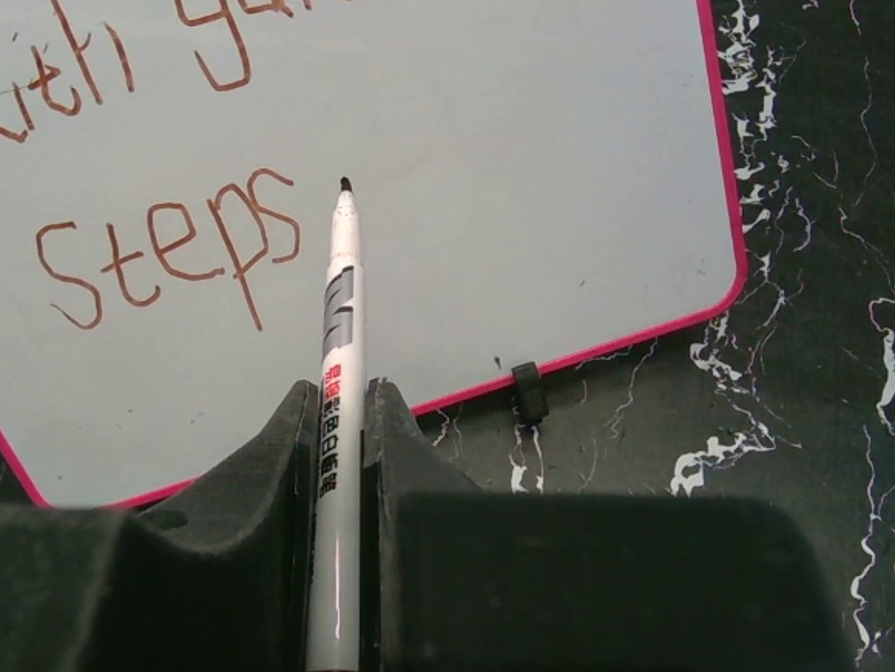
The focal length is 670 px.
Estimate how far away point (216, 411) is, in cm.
36.6
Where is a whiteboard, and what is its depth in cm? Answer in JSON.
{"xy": [91, 110], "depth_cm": 31.0}
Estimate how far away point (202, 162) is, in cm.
32.1
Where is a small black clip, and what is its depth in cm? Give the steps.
Position in the image: (531, 402)
Edges: (522, 365), (536, 426)
Span in the image = √((536 - 522)² + (426 - 365)²) = 63 px
Actual span ≈ 3.4 cm
Depth = focal length · actual span / span in the image = 670 · 3.4 / 63 = 36.2 cm
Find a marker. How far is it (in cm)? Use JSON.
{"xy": [337, 519], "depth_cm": 11.0}
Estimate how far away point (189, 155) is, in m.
0.319
